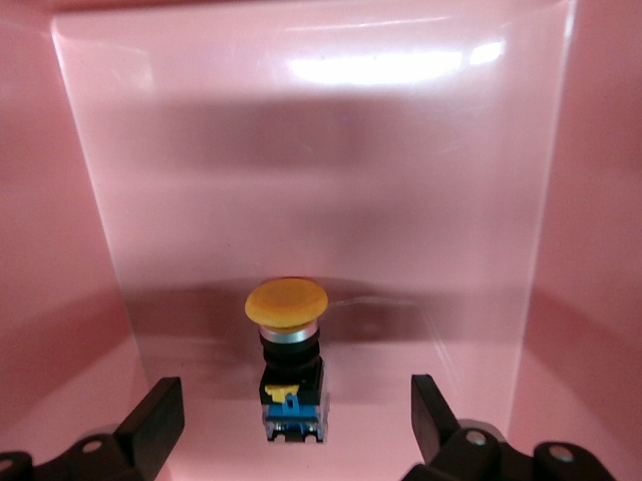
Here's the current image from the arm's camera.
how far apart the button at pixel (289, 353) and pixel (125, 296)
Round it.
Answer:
10 cm
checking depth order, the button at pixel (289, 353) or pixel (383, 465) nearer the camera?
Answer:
the button at pixel (289, 353)
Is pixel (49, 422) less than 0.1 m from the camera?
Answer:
no
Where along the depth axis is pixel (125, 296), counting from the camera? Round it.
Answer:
21 cm
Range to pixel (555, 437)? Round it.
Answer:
17 cm
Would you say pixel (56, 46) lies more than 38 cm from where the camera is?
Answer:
no
